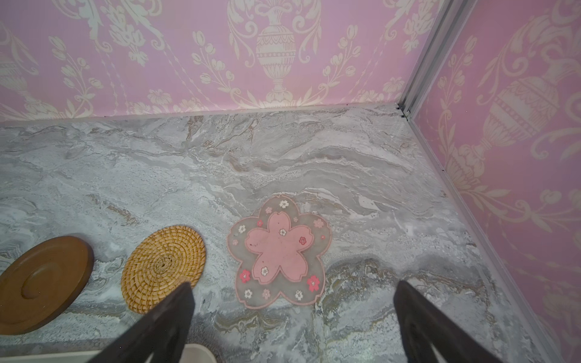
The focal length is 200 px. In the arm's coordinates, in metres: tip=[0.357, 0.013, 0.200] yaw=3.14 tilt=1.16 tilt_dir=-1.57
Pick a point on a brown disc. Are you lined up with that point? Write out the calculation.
Brown disc: at (55, 269)
Where the gripper would land if it went straight down: (292, 332)
Error right in the picture ~ -0.317 m
Error up in the picture ~ 0.068 m
Picture right, in the arm's axes = (cos(yaw), sin(yaw)) = (cos(3.14), sin(3.14)) = (-1.000, 0.002)
Picture up, in the arm's axes = (-sin(yaw), cos(yaw)) = (-0.002, -1.000)
Move = error right * picture right + error up * picture up = -0.317 * (-1.000, 0.002) + 0.068 * (-0.002, -1.000) = (0.317, -0.069) m
Target = tip + move = (0.357, 0.013) + (0.317, -0.069) = (0.674, -0.056) m
Distance to move = sqrt(0.317**2 + (-0.069)**2) = 0.324 m
Lined up (within 0.02 m)? 0.324 >= 0.02, so no
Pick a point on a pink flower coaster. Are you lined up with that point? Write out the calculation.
Pink flower coaster: at (279, 242)
Where the gripper would land if it went straight down: (292, 332)
Error right in the picture ~ -0.017 m
Error up in the picture ~ 0.100 m
Picture right, in the arm's axes = (cos(yaw), sin(yaw)) = (cos(3.14), sin(3.14)) = (-1.000, 0.002)
Picture up, in the arm's axes = (-sin(yaw), cos(yaw)) = (-0.002, -1.000)
Move = error right * picture right + error up * picture up = -0.017 * (-1.000, 0.002) + 0.100 * (-0.002, -1.000) = (0.017, -0.100) m
Target = tip + move = (0.357, 0.013) + (0.017, -0.100) = (0.374, -0.087) m
Distance to move = sqrt(0.017**2 + (-0.100)**2) = 0.101 m
Lined up (within 0.02 m)? 0.101 >= 0.02, so no
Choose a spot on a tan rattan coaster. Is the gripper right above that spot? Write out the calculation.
Tan rattan coaster: at (166, 261)
Where the gripper would land if it went straight down: (292, 332)
Error right in the picture ~ -0.173 m
Error up in the picture ~ 0.077 m
Picture right, in the arm's axes = (cos(yaw), sin(yaw)) = (cos(3.14), sin(3.14)) = (-1.000, 0.002)
Picture up, in the arm's axes = (-sin(yaw), cos(yaw)) = (-0.002, -1.000)
Move = error right * picture right + error up * picture up = -0.173 * (-1.000, 0.002) + 0.077 * (-0.002, -1.000) = (0.173, -0.077) m
Target = tip + move = (0.357, 0.013) + (0.173, -0.077) = (0.530, -0.064) m
Distance to move = sqrt(0.173**2 + (-0.077)**2) = 0.189 m
Lined up (within 0.02 m)? 0.189 >= 0.02, so no
